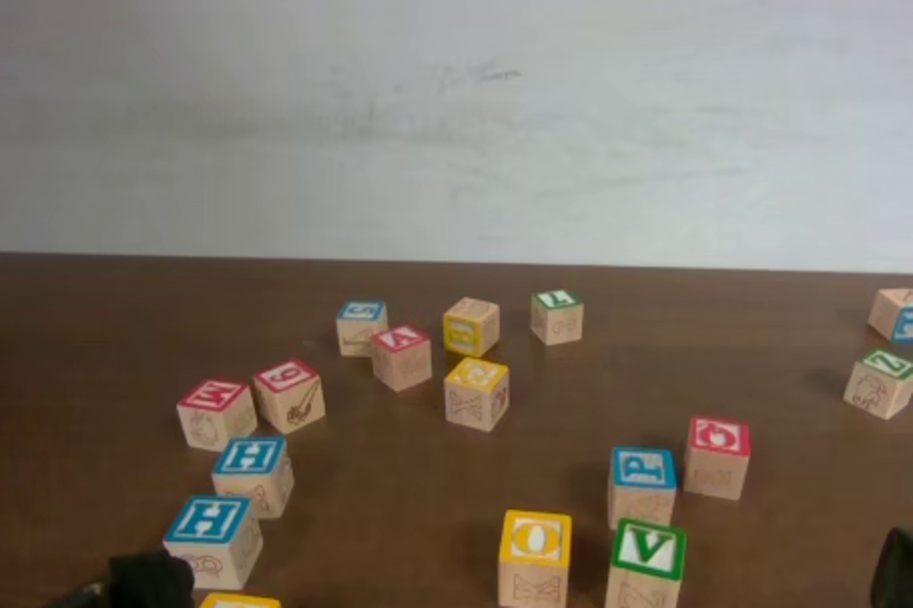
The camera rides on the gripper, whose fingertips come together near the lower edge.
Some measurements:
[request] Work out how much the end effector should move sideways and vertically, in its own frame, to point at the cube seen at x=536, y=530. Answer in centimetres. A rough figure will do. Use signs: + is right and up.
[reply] 1, -13
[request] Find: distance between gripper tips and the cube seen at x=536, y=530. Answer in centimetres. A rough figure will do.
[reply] 20
